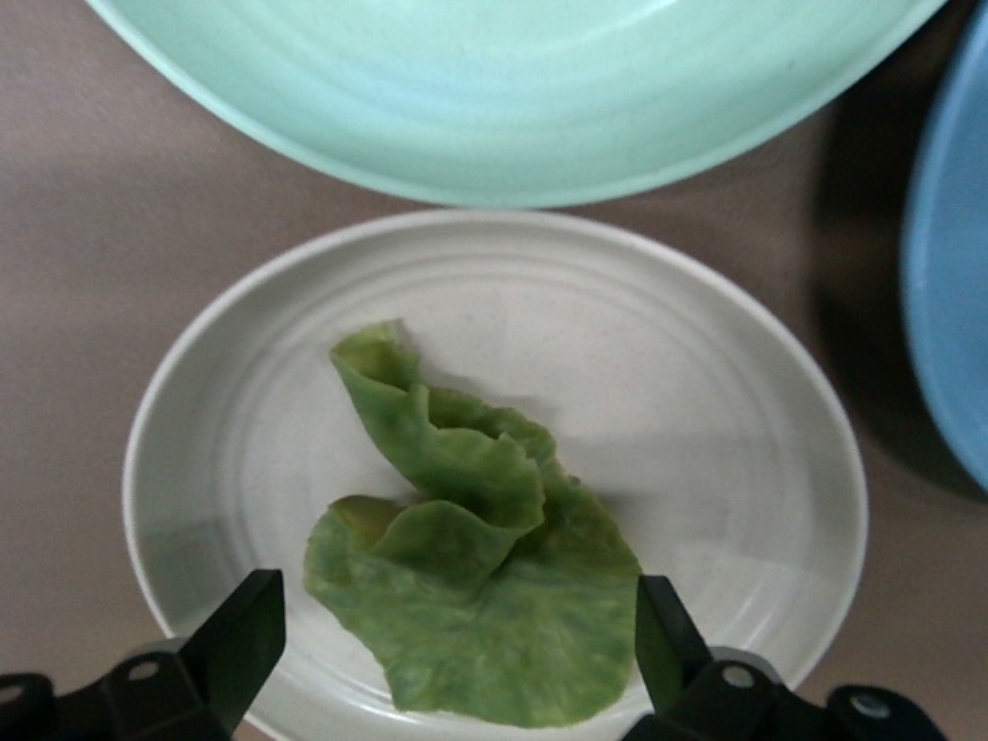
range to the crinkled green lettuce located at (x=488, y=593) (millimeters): 185
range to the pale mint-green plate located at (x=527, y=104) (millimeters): 126
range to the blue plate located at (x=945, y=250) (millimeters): 124
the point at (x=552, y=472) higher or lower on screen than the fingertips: higher
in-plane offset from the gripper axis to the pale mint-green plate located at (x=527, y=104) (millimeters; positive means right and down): (+16, -123)
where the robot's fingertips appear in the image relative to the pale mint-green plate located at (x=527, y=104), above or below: below
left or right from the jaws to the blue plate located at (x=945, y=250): right
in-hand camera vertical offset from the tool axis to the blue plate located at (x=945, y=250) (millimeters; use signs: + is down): -92
